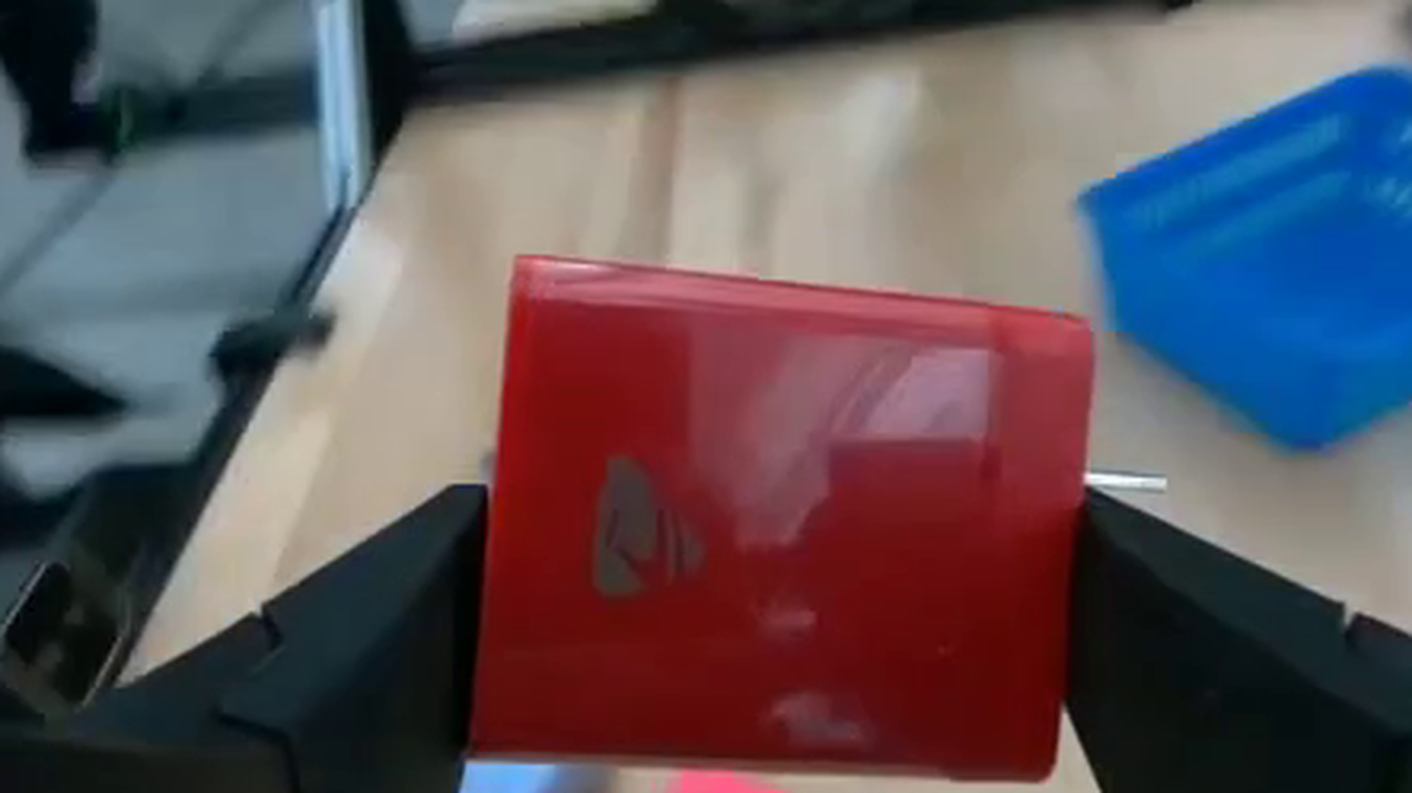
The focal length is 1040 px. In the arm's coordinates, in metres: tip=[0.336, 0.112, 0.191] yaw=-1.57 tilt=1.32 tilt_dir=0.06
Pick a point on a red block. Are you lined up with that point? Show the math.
Red block: pixel (772, 520)
Spot straight below the gripper: (761, 524)
Error right in the picture ≈ 0.002 m
Error up in the picture ≈ -0.014 m
Picture right, in the arm's axes = (cos(yaw), sin(yaw)) = (cos(-1.57), sin(-1.57)) = (0.001, -1.000)
Picture up, in the arm's axes = (-sin(yaw), cos(yaw)) = (1.000, 0.001)
Move = error right * picture right + error up * picture up = 0.002 * (0.001, -1.000) + (-0.014) * (1.000, 0.001) = (-0.014, -0.002) m
New position = tip + move = (0.336, 0.112) + (-0.014, -0.002) = (0.322, 0.110) m
Distance to move = sqrt((-0.014)^2 + (-0.002)^2) = 0.014 m
Lined up (within 0.02 m)? 0.014 < 0.02, so yes
